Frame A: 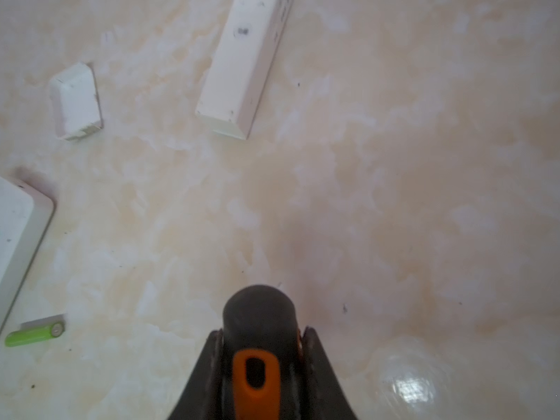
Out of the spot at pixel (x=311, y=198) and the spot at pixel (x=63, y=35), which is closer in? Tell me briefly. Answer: The spot at pixel (x=311, y=198) sits closer.
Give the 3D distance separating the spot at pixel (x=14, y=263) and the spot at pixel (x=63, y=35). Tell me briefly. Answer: Close to 189 mm.
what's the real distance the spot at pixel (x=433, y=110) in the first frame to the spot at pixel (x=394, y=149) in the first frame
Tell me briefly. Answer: Close to 30 mm.
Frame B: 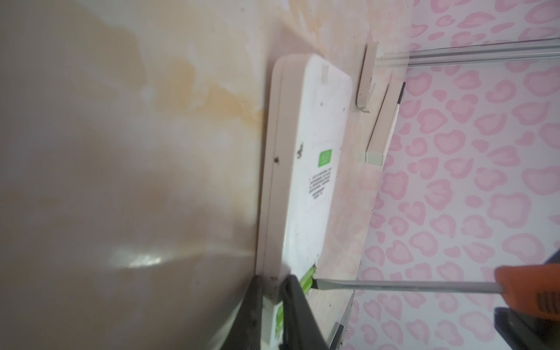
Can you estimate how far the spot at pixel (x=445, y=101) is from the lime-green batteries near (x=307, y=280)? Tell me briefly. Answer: I'd say 749 mm.
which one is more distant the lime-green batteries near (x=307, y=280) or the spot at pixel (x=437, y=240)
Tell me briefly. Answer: That's the spot at pixel (x=437, y=240).
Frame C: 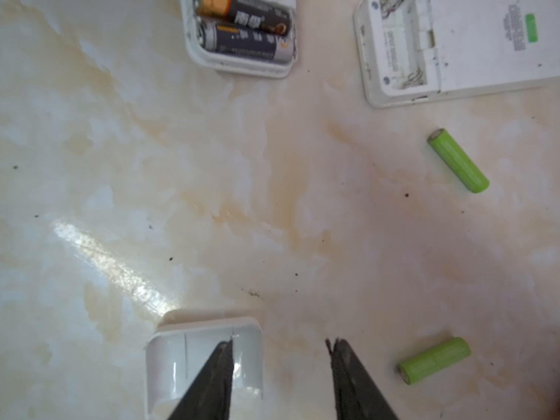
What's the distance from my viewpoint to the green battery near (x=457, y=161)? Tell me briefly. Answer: The camera is 146 mm from the green battery near (x=457, y=161).
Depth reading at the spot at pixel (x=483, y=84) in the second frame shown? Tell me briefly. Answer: 551 mm, roughly.
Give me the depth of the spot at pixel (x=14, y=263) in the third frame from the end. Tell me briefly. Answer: 159 mm.
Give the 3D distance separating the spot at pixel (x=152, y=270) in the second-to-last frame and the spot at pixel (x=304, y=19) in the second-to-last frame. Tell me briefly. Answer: About 110 mm.
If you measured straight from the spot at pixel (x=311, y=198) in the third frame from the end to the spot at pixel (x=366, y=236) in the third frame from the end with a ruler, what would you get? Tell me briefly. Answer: The distance is about 38 mm.
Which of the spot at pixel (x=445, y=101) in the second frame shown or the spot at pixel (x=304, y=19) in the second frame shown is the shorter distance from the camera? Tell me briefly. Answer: The spot at pixel (x=304, y=19) in the second frame shown is nearer.
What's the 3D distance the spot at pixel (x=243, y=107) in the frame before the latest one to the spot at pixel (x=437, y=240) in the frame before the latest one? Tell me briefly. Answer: Roughly 768 mm.
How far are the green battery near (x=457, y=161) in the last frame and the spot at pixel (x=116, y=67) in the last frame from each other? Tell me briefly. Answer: My estimate is 187 mm.
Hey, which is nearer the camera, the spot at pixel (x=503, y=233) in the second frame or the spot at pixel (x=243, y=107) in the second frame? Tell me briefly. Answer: The spot at pixel (x=243, y=107) in the second frame is nearer.
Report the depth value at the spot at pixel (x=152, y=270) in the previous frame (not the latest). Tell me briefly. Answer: Around 55 mm.
